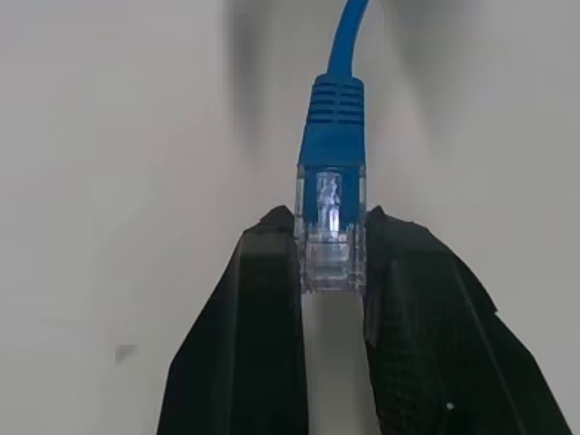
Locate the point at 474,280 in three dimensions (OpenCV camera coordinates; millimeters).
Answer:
(24, 8, 77)

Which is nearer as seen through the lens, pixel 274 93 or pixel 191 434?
pixel 191 434

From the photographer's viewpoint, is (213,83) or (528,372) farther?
(213,83)

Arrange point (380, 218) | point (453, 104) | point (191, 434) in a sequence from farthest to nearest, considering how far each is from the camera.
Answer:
point (453, 104), point (380, 218), point (191, 434)

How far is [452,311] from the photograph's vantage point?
0.231 ft

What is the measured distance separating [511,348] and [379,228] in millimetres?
25

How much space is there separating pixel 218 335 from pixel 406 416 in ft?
0.081

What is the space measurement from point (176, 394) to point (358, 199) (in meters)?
0.044

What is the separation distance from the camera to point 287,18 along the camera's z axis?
8.25 inches

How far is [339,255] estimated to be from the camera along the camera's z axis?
93 millimetres

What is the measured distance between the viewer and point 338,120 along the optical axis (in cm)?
9.8

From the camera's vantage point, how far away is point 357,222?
0.094 meters

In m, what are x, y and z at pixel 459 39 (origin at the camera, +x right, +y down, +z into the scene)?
(0.056, -0.059, 0.190)

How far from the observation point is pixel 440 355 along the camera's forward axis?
0.066 m

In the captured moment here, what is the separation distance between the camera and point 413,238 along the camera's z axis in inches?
3.24

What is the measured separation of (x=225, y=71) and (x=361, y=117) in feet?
0.367

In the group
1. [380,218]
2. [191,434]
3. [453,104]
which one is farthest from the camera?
[453,104]

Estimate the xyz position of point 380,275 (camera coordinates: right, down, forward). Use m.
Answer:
(0.012, 0.008, 0.080)

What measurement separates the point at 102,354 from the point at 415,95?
0.386 ft

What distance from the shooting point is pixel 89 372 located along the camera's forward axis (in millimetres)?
152

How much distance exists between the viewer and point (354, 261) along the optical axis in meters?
0.093

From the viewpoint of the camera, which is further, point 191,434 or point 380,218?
point 380,218
